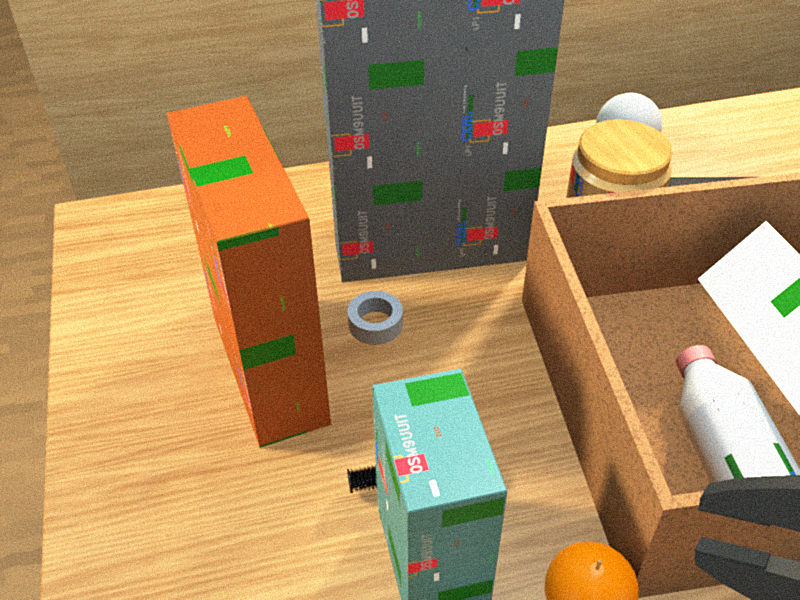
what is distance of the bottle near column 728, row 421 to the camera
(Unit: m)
0.657 meters
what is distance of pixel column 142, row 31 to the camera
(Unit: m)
1.002 meters
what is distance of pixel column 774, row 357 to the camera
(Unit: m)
0.673 meters
